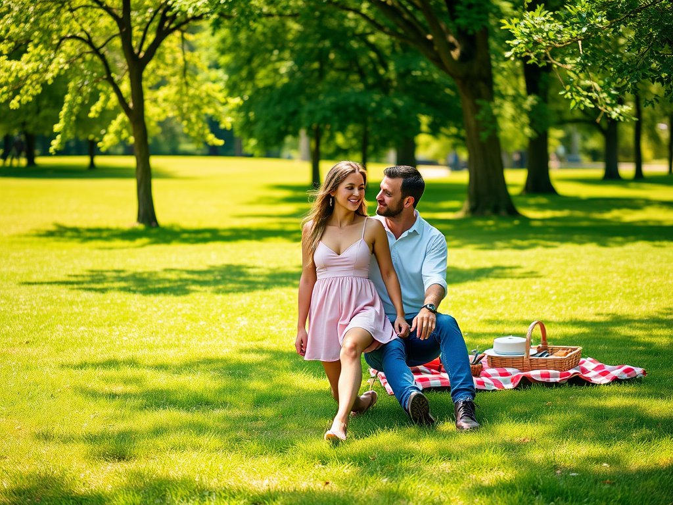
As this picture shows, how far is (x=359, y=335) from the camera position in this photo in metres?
4.49

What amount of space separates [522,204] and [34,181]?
26.1 meters

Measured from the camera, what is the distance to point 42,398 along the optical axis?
5.19 meters

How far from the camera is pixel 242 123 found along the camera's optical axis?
29.7 metres

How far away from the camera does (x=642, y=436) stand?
4230 millimetres

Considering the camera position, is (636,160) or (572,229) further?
(636,160)

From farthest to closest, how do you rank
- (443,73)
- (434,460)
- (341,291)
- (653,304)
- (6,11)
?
(443,73) > (6,11) > (653,304) > (341,291) > (434,460)

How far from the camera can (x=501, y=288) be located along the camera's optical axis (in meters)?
10.1

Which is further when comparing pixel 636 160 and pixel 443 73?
pixel 636 160

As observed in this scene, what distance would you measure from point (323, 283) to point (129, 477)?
1780 millimetres

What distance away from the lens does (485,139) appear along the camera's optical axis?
19094 millimetres

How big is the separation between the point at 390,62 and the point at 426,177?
25.7 m

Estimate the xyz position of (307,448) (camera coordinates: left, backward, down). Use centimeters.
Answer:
(17, -412, 118)

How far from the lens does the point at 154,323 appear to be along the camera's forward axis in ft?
26.2

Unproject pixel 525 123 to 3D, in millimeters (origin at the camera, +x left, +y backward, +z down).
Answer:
(-6047, -21859, -4133)

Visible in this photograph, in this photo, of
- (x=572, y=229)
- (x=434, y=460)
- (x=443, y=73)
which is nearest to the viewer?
(x=434, y=460)

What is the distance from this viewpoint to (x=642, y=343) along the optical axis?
6840 millimetres

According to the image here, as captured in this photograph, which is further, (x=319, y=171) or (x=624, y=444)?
(x=319, y=171)

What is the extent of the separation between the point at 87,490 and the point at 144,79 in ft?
68.1

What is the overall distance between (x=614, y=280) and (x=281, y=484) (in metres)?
8.37

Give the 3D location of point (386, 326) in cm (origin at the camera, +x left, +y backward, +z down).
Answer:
(-35, -471, 51)

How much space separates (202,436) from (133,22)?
1764cm

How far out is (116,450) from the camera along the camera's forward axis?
414cm
